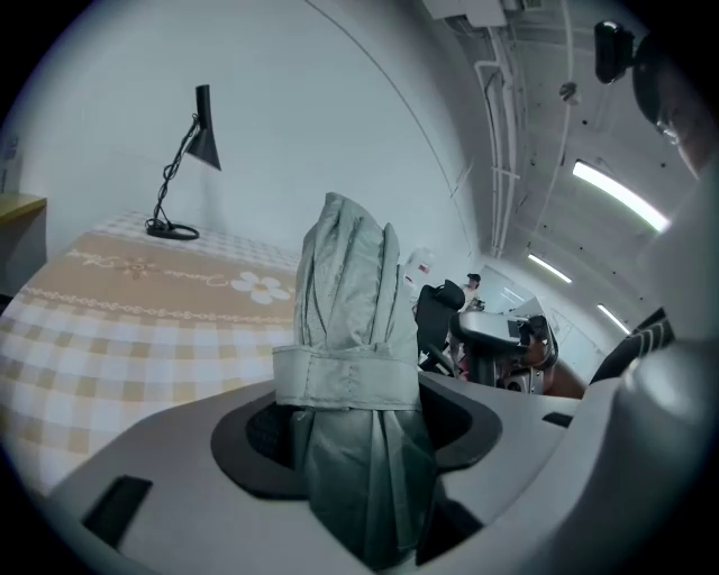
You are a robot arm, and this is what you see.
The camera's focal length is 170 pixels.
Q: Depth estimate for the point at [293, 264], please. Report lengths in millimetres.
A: The point at [293, 264] sits about 809 mm away.
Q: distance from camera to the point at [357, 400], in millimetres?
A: Its depth is about 69 mm.
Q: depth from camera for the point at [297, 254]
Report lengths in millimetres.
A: 1003 mm.
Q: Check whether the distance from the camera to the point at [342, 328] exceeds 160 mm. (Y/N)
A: N
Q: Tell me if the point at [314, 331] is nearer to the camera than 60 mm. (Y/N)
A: N
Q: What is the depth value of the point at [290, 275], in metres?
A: 0.672 m or so.
